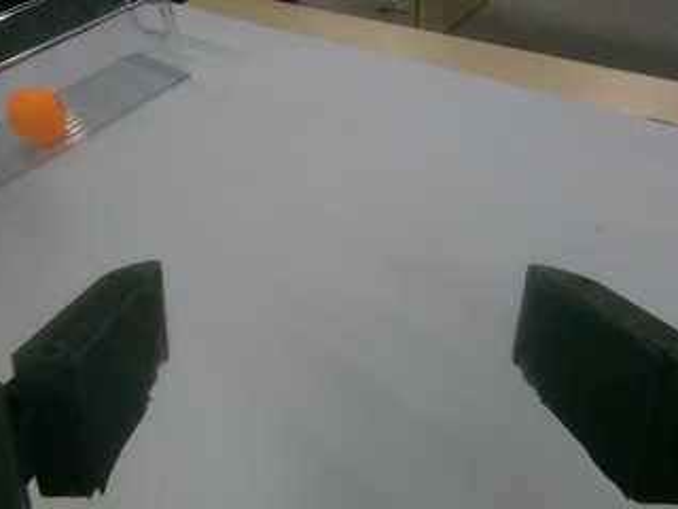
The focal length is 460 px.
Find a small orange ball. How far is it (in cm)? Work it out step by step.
Location: (34, 111)
Endpoints: (37, 88), (37, 143)
Apparent span = 143 - 88 = 55 px
True span ~ 4.0 cm
Distance = focal length * true span / apparent span = 460 * 4.0 / 55 = 33.5 cm
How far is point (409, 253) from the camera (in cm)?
25.0
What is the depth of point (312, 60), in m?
0.41
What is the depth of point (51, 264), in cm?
27.5
